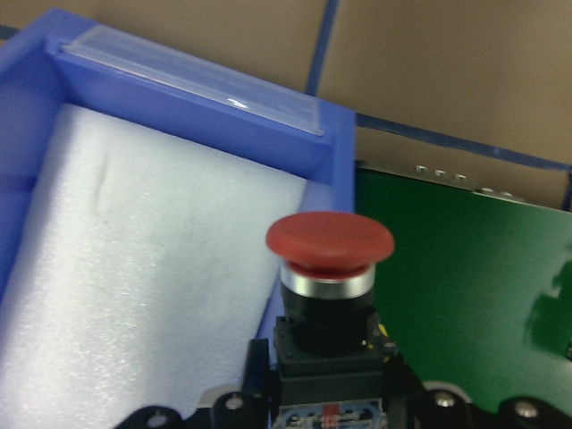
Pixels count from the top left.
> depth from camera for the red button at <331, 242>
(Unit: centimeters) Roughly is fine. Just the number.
12
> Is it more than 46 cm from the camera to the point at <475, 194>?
No.
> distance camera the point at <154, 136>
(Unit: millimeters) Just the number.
275
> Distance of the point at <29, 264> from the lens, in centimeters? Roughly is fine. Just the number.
26
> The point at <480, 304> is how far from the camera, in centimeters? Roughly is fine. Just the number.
28
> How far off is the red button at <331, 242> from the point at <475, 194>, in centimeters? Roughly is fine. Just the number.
19
